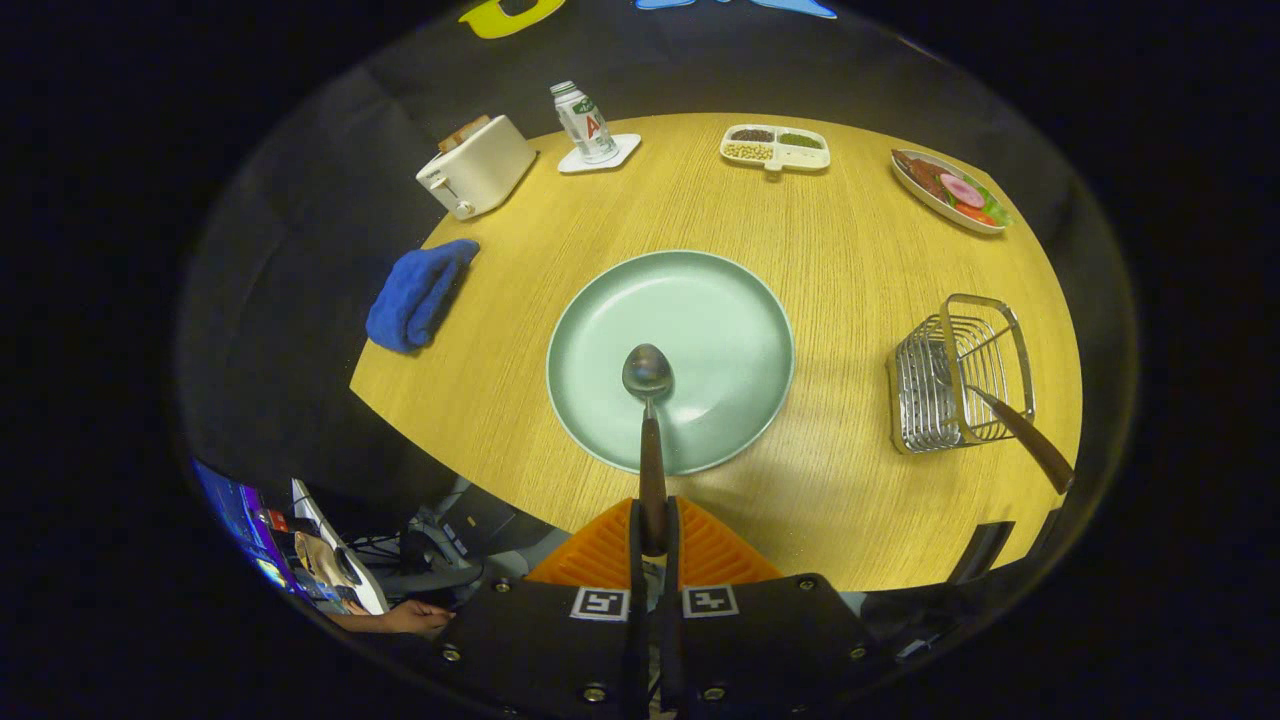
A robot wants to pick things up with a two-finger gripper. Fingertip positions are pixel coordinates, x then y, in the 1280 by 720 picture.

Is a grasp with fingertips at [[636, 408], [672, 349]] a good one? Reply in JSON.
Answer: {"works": true}

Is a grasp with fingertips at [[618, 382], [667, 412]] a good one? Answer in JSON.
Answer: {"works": true}

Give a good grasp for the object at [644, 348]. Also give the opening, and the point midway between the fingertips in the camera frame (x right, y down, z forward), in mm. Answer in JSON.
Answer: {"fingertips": [[611, 371], [697, 380]], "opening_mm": 72, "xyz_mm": [3, 3, 258]}

